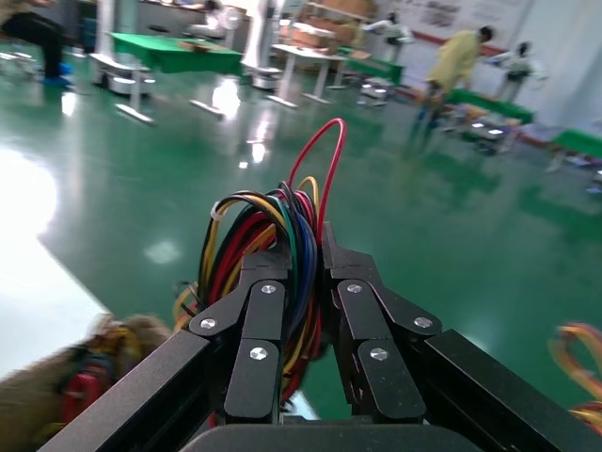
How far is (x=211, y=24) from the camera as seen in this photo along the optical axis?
5.013 m

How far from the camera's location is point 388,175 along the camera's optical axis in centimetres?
372.0

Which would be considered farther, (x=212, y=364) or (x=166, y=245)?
(x=166, y=245)

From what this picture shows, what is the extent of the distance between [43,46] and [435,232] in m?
3.360

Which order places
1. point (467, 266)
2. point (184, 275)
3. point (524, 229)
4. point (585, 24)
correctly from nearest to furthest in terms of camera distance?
point (184, 275) < point (467, 266) < point (524, 229) < point (585, 24)

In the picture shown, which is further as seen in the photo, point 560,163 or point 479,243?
point 560,163

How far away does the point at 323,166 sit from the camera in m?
3.458

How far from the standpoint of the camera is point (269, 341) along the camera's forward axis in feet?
0.302

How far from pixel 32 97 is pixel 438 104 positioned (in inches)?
184.51

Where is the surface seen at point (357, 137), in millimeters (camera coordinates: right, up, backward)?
(603, 945, -4468)

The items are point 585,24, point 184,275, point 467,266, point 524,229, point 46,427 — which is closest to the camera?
point 46,427

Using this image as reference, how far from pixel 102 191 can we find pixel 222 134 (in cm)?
143.7

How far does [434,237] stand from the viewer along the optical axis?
2.892m

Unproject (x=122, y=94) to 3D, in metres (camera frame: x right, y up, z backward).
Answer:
(-1.639, 1.205, -3.673)

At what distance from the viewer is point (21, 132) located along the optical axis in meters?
2.550

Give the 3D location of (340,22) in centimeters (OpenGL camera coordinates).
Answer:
(54.2, 288.0, -585.0)

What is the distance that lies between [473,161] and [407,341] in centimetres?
499.0

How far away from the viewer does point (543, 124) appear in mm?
5521

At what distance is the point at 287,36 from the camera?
5.472 meters

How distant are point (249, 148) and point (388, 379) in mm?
3326

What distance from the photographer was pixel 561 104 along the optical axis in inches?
210.48

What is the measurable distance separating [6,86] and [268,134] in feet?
7.174

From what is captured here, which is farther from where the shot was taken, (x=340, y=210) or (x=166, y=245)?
(x=340, y=210)
